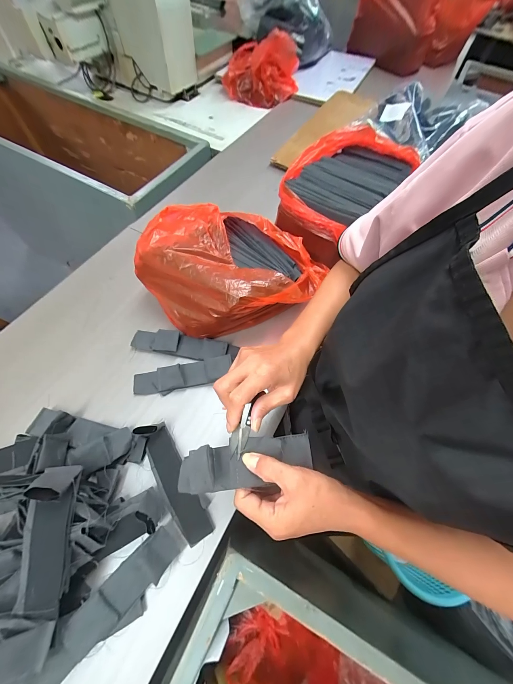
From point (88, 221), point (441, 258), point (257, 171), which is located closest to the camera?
point (441, 258)

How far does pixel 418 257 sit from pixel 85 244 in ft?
5.560

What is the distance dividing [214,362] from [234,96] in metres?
1.180

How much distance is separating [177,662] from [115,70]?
2411mm

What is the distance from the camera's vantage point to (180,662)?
13.27 inches

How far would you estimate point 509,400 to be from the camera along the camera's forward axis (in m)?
0.117

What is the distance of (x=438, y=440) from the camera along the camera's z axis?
149mm

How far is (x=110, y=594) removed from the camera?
0.339 meters

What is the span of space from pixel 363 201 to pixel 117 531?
68.5 centimetres

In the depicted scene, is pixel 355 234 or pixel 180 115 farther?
pixel 180 115

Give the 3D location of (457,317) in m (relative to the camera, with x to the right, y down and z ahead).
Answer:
(0.113, -0.014, 0.141)

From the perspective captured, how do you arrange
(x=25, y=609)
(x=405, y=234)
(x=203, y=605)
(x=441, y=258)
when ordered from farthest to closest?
1. (x=203, y=605)
2. (x=25, y=609)
3. (x=405, y=234)
4. (x=441, y=258)

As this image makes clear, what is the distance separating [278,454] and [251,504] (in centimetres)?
4.9

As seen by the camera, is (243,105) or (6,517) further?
(243,105)

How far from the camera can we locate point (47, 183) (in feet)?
3.392

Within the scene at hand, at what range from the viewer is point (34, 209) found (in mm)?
1242

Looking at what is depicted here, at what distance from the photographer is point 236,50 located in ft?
2.965

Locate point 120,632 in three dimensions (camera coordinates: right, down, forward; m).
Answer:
(-0.183, 0.391, 0.337)

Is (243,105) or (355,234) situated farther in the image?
(243,105)

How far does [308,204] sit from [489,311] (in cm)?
42.7

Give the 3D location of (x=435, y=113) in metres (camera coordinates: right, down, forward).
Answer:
(0.609, -0.779, 0.853)

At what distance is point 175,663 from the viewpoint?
13.24 inches

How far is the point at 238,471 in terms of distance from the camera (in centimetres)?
23.9
